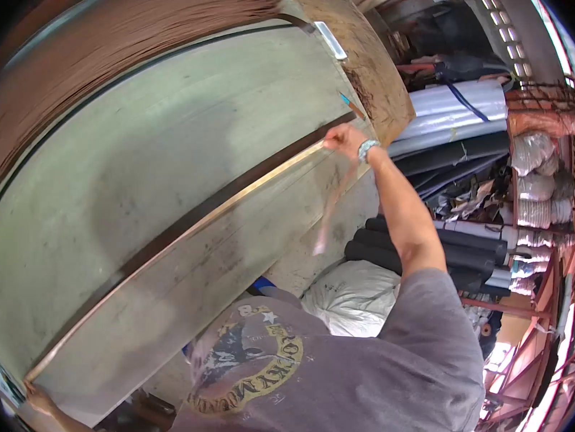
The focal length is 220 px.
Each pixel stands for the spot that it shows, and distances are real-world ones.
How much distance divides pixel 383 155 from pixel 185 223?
1.382 ft

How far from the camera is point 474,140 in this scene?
1.436 metres

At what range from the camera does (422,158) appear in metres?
2.037

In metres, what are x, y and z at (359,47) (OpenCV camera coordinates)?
(0.334, -0.786, 0.763)

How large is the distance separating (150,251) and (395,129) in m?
1.045

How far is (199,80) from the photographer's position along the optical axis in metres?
0.407

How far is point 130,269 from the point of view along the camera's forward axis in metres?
0.344

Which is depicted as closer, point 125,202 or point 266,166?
point 125,202

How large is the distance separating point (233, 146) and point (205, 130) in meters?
0.074

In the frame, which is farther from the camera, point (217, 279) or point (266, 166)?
point (266, 166)

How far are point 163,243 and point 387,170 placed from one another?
0.460 meters

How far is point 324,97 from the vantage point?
605 mm

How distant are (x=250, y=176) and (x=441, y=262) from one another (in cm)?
43.1

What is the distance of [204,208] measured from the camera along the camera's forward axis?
0.442 m

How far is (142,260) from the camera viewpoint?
36.2 centimetres

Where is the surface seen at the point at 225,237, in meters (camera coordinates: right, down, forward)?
(-0.134, 0.046, 0.464)

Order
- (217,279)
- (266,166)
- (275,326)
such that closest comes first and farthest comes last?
(275,326), (217,279), (266,166)

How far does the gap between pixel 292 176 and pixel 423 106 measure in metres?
1.906

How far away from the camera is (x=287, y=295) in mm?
567

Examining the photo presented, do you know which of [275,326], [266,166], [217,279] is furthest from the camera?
[266,166]

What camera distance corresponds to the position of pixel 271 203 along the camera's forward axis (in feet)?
1.709

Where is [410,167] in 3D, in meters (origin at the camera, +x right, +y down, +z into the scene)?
(1.426, -0.570, 2.239)

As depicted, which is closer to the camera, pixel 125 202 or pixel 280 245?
pixel 125 202
